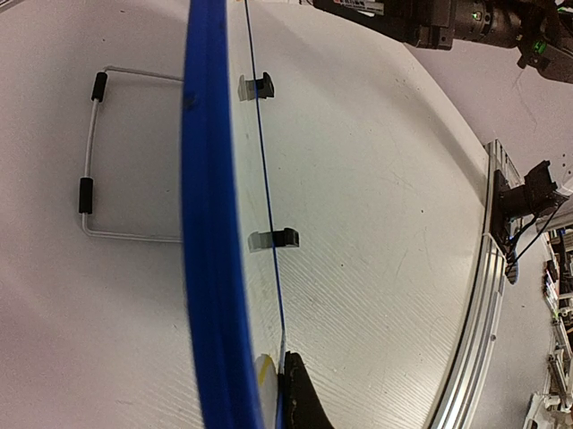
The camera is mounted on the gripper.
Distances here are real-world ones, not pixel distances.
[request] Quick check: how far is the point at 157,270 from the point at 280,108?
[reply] ~20.8 cm
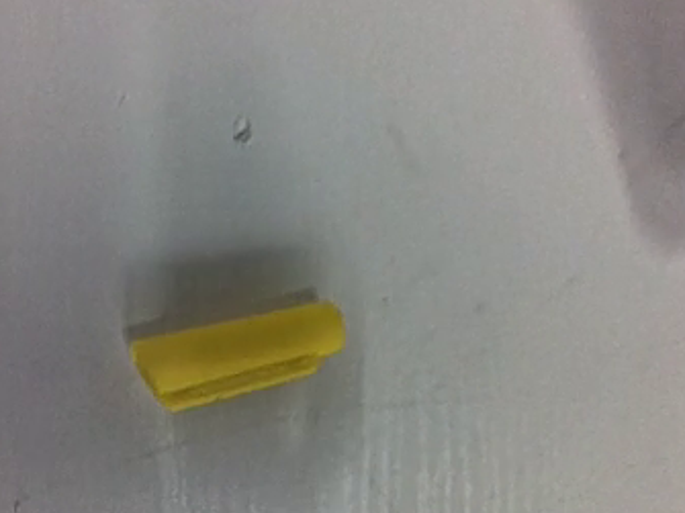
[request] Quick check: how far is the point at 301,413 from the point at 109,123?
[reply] ~7.4 cm
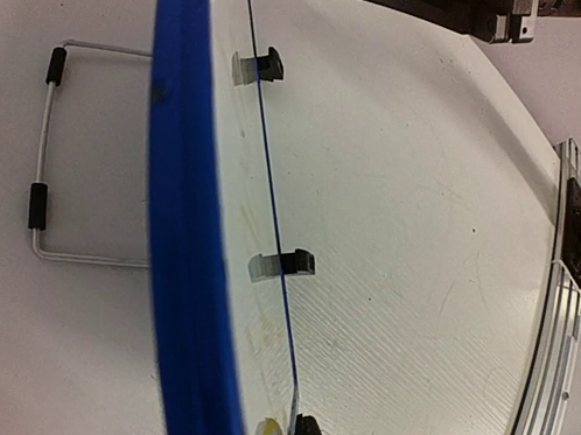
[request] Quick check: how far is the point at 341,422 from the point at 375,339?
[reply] ~6.7 cm
